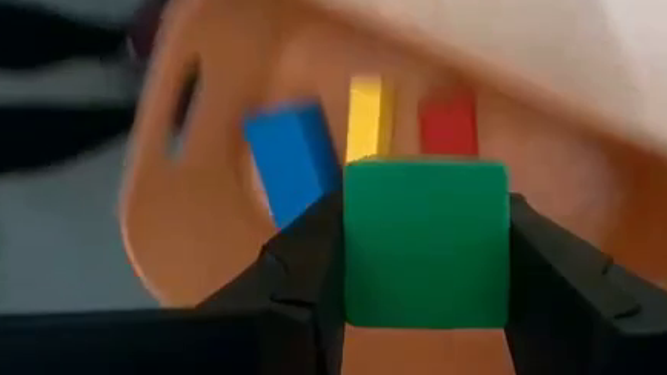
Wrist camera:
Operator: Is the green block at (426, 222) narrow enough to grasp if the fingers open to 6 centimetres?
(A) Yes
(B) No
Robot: A
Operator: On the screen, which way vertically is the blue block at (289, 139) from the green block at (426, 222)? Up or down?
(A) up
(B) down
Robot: A
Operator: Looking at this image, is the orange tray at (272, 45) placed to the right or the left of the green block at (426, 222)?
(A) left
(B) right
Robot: A
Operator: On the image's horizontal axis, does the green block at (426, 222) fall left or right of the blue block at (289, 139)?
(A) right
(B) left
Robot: A
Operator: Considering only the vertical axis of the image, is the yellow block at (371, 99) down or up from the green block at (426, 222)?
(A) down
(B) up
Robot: B
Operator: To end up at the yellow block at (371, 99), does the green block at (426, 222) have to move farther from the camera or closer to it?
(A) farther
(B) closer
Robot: A
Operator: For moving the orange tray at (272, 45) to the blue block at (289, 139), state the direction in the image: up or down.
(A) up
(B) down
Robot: B
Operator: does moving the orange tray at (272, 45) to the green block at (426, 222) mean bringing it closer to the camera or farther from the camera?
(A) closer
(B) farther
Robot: A
